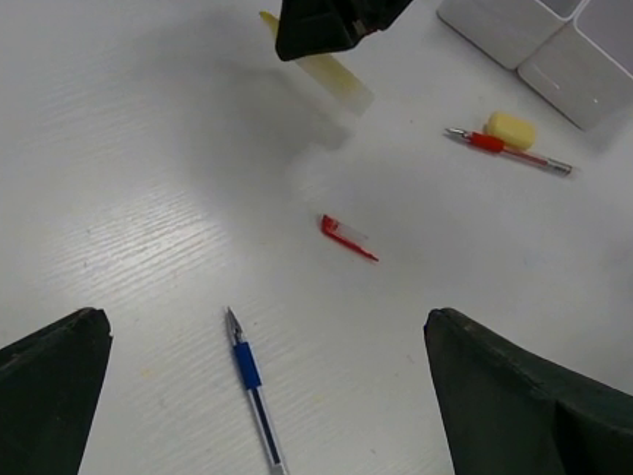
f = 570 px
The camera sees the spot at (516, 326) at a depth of 44.2 cm.
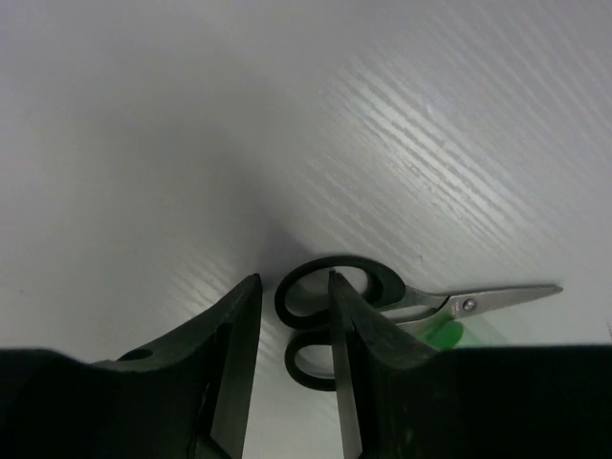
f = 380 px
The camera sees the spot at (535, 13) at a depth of 12.8 cm.
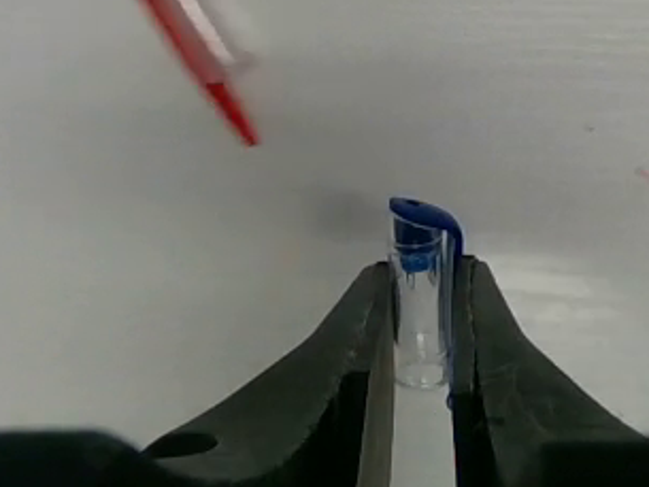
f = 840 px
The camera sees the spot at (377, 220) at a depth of 19.1 cm.
